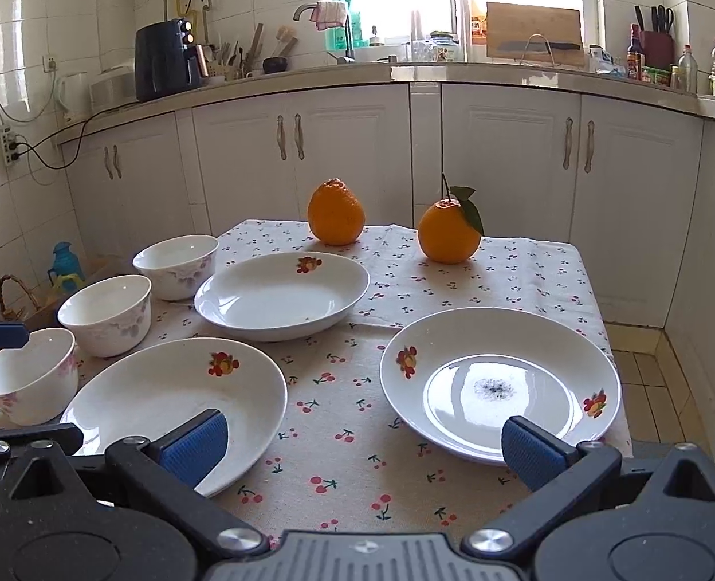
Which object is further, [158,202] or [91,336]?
[158,202]

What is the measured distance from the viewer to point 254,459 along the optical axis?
0.227 meters

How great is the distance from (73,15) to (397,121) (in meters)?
1.769

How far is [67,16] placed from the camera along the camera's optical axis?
1.386 m

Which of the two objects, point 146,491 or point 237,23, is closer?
point 146,491

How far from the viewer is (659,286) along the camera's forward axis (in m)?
1.054

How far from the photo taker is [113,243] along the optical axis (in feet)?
5.643

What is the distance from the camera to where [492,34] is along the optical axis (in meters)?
1.276

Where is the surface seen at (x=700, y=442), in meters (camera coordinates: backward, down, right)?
(-0.740, 0.354, 0.835)

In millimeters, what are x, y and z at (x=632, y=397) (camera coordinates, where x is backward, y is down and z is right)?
(-998, 290, 775)

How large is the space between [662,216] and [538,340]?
974mm

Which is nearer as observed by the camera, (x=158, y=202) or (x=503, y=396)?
(x=503, y=396)

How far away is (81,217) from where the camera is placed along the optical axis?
1716mm

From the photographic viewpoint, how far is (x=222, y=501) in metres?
0.232

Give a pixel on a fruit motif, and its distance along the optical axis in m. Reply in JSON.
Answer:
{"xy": [308, 265], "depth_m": 0.508}

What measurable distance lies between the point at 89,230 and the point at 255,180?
101.6cm

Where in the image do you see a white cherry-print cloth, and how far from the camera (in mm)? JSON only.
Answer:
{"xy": [358, 383], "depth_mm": 340}

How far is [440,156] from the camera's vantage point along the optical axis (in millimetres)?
1138

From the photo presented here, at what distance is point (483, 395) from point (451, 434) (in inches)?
1.98
